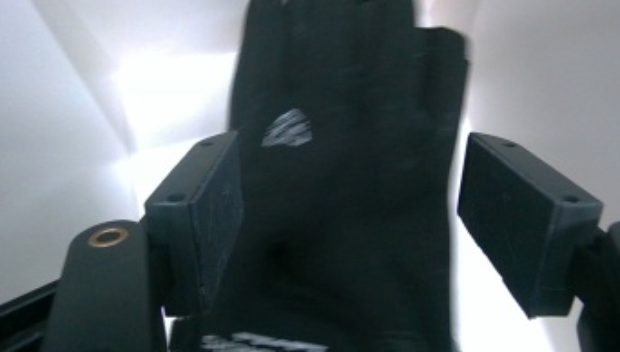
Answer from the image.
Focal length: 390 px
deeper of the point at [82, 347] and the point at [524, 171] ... the point at [524, 171]
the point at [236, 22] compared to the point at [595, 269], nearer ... the point at [595, 269]
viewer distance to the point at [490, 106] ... 10.0 inches
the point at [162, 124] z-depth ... 9.6 inches
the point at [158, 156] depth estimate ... 9.4 inches
